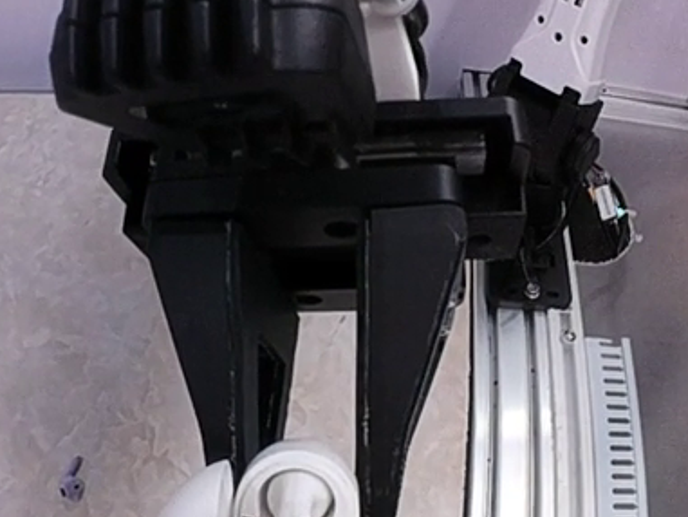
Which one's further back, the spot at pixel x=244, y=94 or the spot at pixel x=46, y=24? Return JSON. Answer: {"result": "spot at pixel x=46, y=24"}
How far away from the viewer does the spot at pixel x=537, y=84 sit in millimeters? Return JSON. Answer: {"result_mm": 416}
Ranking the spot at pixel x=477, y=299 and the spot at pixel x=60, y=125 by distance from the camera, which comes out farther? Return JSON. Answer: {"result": "spot at pixel x=60, y=125"}
